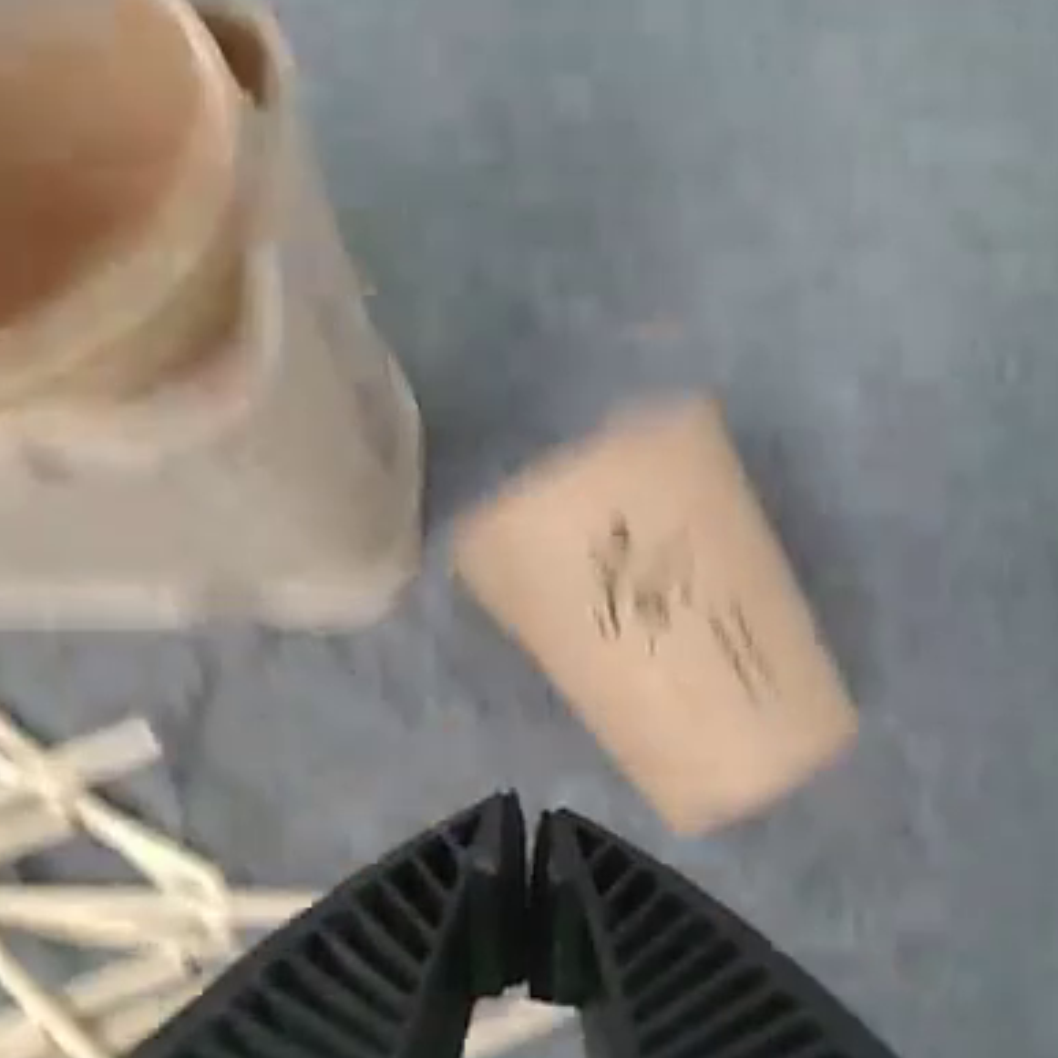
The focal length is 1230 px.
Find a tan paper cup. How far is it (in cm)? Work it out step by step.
Position in the image: (630, 561)
Opposite edges: (564, 452), (786, 790)
Size in pixels = √((786 - 564)² + (790 - 452)²) = 404 px
Real size ≈ 8.9 cm
Distance from the camera = focal length · real size / size in pixels = 1230 · 8.9 / 404 = 27.1 cm
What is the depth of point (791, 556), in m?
0.34
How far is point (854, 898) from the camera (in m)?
0.32
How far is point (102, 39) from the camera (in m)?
0.18
